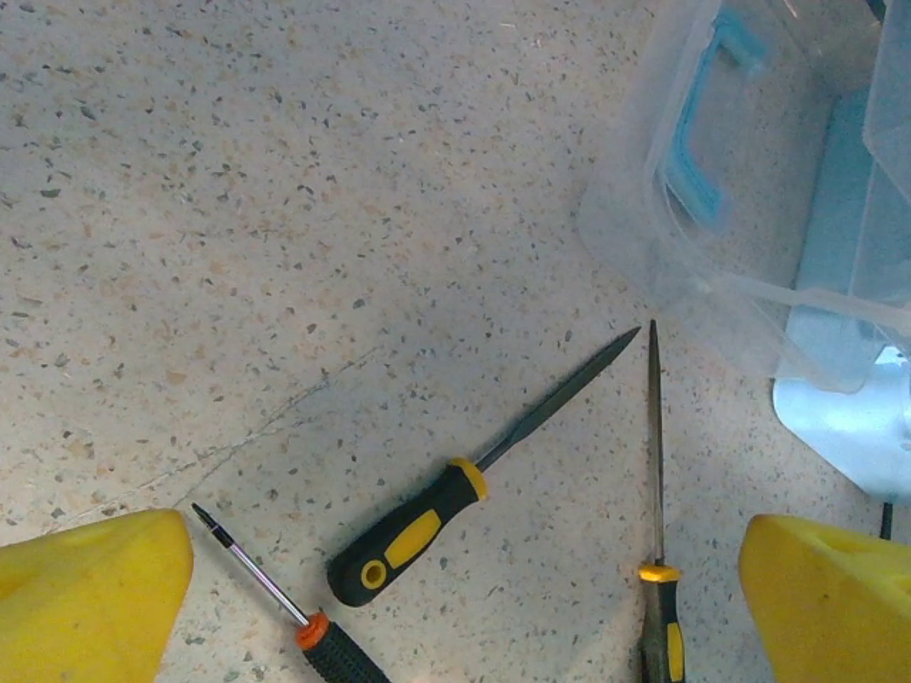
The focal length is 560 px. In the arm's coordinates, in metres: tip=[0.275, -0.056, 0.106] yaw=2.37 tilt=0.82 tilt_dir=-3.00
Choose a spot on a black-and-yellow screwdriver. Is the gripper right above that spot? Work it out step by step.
Black-and-yellow screwdriver: at (375, 561)
Going straight down, the gripper lands at: (297, 485)
Gap right in the image: about 0.020 m
Gap up in the image: about -0.022 m
Image right, in the arm's axes = (cos(yaw), sin(yaw)) = (cos(2.37), sin(2.37)) = (-0.717, 0.697)
Image up, in the arm's axes = (-sin(yaw), cos(yaw)) = (-0.697, -0.717)
Move = gap right * image right + gap up * image up = 0.020 * (-0.717, 0.697) + (-0.022) * (-0.697, -0.717) = (0.001, 0.030) m
New position = tip + move = (0.275, -0.056) + (0.001, 0.030) = (0.276, -0.026) m
Length of the move = sqrt(0.001^2 + 0.030^2) = 0.030 m
Lined up (within 0.02 m)? 0.030 >= 0.02, so no
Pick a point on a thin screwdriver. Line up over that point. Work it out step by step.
Thin screwdriver: at (336, 658)
Going straight down, the gripper lands at: (297, 485)
Gap right in the image: about 0.011 m
Gap up in the image: about -0.050 m
Image right, in the arm's axes = (cos(yaw), sin(yaw)) = (cos(2.37), sin(2.37)) = (-0.717, 0.697)
Image up, in the arm's axes = (-sin(yaw), cos(yaw)) = (-0.697, -0.717)
Move = gap right * image right + gap up * image up = 0.011 * (-0.717, 0.697) + (-0.050) * (-0.697, -0.717) = (0.027, 0.044) m
New position = tip + move = (0.275, -0.056) + (0.027, 0.044) = (0.302, -0.012) m
Length of the move = sqrt(0.027^2 + 0.044^2) = 0.052 m
Lined up to begin with (within 0.02 m)? 0.052 >= 0.02, so no
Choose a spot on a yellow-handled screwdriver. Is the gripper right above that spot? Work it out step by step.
Yellow-handled screwdriver: at (662, 636)
Going straight down, the gripper lands at: (297, 485)
Gap right in the image: about 0.153 m
Gap up in the image: about -0.070 m
Image right, in the arm's axes = (cos(yaw), sin(yaw)) = (cos(2.37), sin(2.37)) = (-0.717, 0.697)
Image up, in the arm's axes = (-sin(yaw), cos(yaw)) = (-0.697, -0.717)
Move = gap right * image right + gap up * image up = 0.153 * (-0.717, 0.697) + (-0.070) * (-0.697, -0.717) = (-0.061, 0.157) m
New position = tip + move = (0.275, -0.056) + (-0.061, 0.157) = (0.214, 0.101) m
Length of the move = sqrt((-0.061)^2 + 0.157^2) = 0.168 m
Lined up (within 0.02 m)? 0.168 >= 0.02, so no
